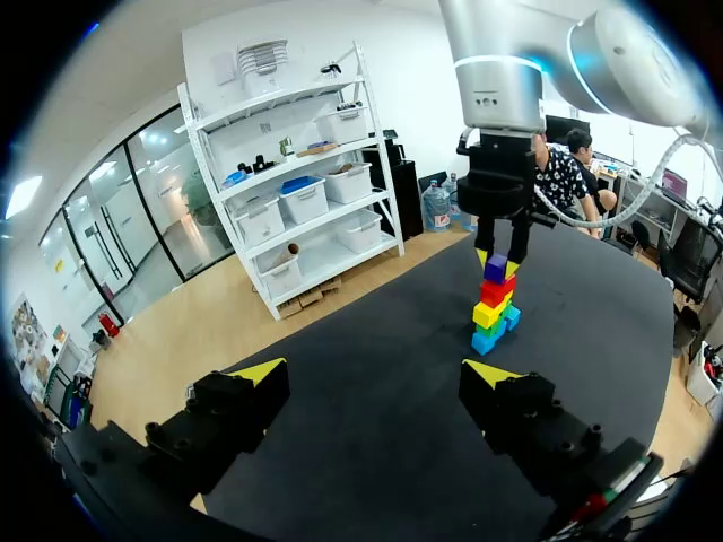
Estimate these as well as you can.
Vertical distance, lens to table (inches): 13.6
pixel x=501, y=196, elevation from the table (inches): 10.4
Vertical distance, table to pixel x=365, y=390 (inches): 0.0
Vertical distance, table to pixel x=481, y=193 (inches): 10.4
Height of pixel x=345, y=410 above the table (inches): 0.0
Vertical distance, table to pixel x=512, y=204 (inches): 10.1
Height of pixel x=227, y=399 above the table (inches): 11.4
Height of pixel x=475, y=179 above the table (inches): 10.8
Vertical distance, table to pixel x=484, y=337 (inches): 1.3
